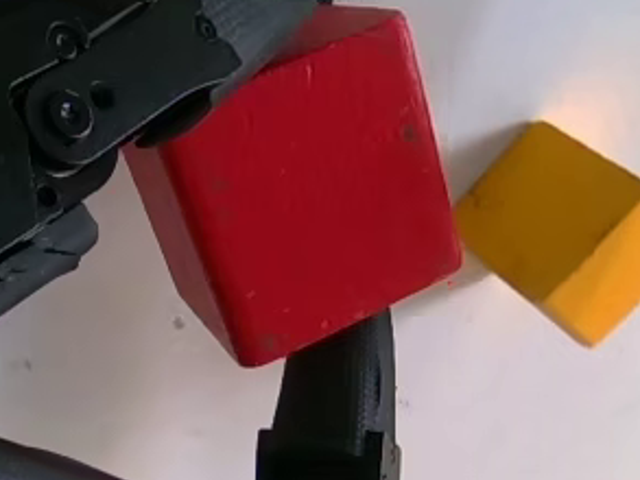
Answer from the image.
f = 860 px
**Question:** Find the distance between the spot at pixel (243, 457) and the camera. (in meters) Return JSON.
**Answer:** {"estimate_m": 0.310}

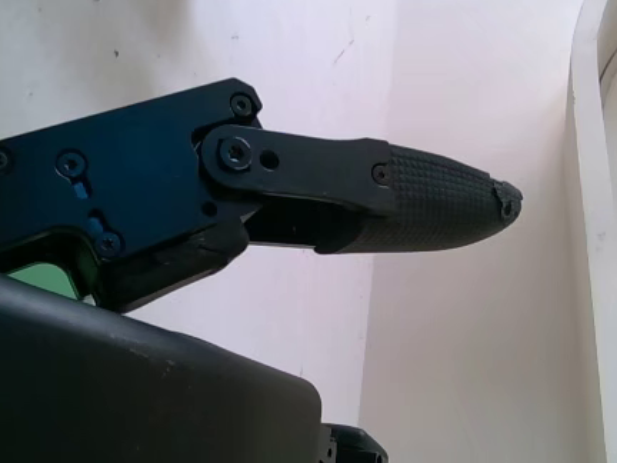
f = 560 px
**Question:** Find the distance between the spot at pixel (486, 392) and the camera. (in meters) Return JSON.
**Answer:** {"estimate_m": 0.748}

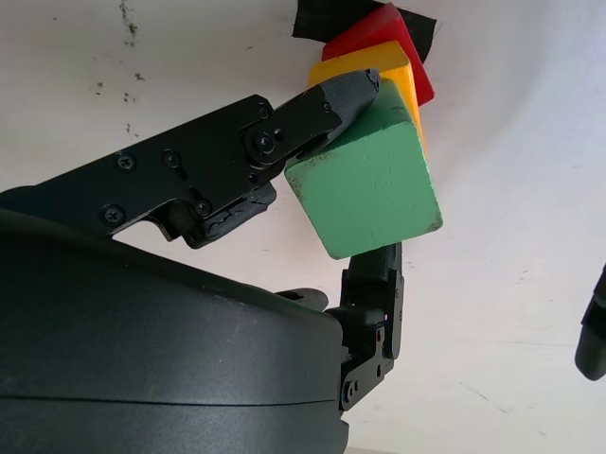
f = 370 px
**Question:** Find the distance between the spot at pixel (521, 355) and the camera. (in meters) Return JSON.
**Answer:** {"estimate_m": 0.416}

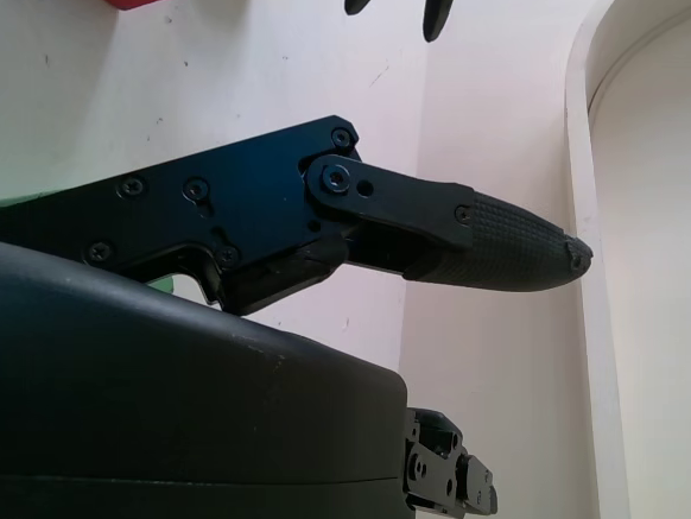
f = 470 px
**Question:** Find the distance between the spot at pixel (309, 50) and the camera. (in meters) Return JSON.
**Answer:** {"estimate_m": 0.456}

